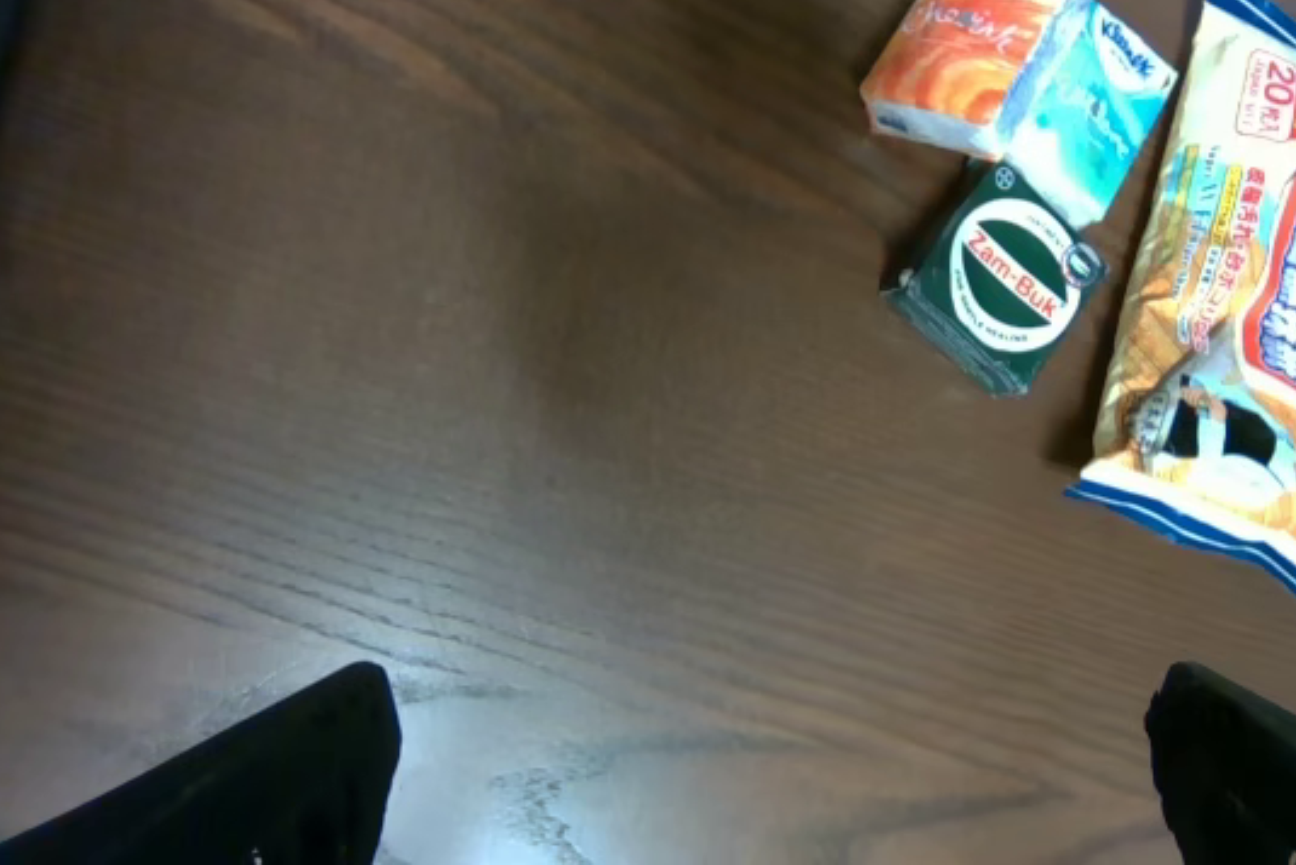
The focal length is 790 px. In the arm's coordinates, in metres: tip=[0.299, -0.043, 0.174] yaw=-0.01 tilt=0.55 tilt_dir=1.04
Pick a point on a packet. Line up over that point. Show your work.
Packet: pixel (1263, 340)
Where the gripper would land: (607, 537)
Offset right in the picture: about 0.238 m
Offset up in the picture: about 0.073 m
Picture right, in the arm's axes = (cos(yaw), sin(yaw)) = (cos(-0.01), sin(-0.01)) = (1.000, -0.010)
Picture up, in the arm's axes = (-sin(yaw), cos(yaw)) = (0.010, 1.000)
Move = offset right * picture right + offset up * picture up = 0.238 * (1.000, -0.010) + 0.073 * (0.010, 1.000) = (0.239, 0.071) m
Goal = tip + move = (0.299, -0.043) + (0.239, 0.071) = (0.538, 0.028) m
Distance to move = sqrt(0.239^2 + 0.071^2) = 0.249 m
Lined up already (within 0.02 m)? 0.249 >= 0.02, so no
